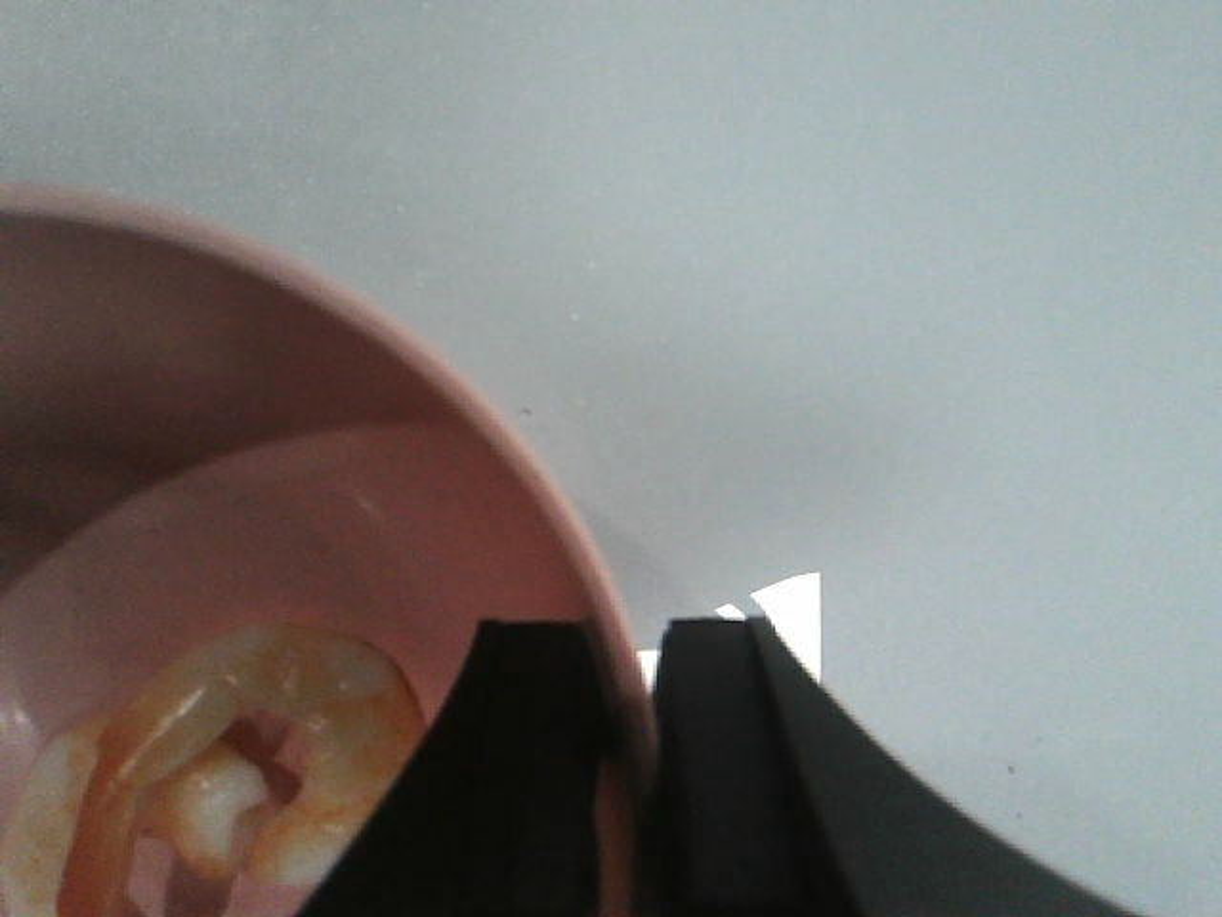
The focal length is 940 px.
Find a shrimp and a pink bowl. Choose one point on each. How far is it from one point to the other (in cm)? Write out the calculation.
Shrimp: pixel (319, 679), depth: about 14.4 cm
Pink bowl: pixel (231, 447), depth: about 15.0 cm
Gap across the image: about 3.8 cm
Depth gap = 15.0 - 14.4 = 0.6 cm
Distance = sqrt(gap across the image^2 + depth gap^2) = sqrt(3.8^2 + 0.6^2) = 3.8 cm
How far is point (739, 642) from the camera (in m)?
0.102
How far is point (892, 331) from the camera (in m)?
0.161
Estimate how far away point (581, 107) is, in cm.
15.3
